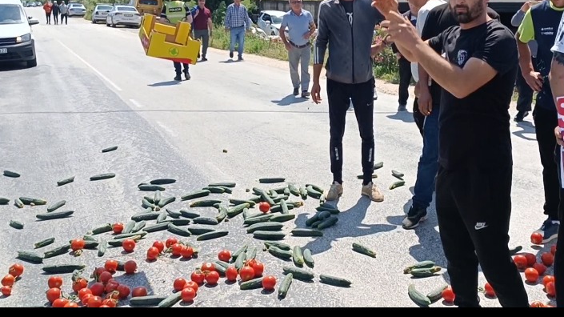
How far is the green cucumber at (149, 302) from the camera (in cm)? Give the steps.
Edges: (128, 301), (165, 298)
True size ≈ 24.3 cm
Size in pixels = sqrt((165 - 128)^2 + (301 - 298)^2) = 37 px
Focal length ≈ 650 px
Distance from the camera = focal length * true size / size in pixels = 650 * 24.3 / 37 = 426.9 cm
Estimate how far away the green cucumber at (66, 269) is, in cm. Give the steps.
Edges: (42, 269), (84, 267)
True size ≈ 33.1 cm
Size in pixels = sqrt((84 - 42)^2 + (269 - 267)^2) = 42 px
Distance from the camera = focal length * true size / size in pixels = 650 * 33.1 / 42 = 512.3 cm
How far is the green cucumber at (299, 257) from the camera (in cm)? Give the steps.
Edges: (296, 245), (300, 267)
True size ≈ 17.2 cm
Size in pixels = sqrt((300 - 296)^2 + (267 - 245)^2) = 22 px
Distance from the camera = focal length * true size / size in pixels = 650 * 17.2 / 22 = 508.2 cm
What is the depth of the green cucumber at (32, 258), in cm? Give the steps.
Edges: (17, 254), (43, 260)
True size ≈ 21.6 cm
Size in pixels = sqrt((43 - 17)^2 + (260 - 254)^2) = 27 px
Distance from the camera = focal length * true size / size in pixels = 650 * 21.6 / 27 = 520.0 cm
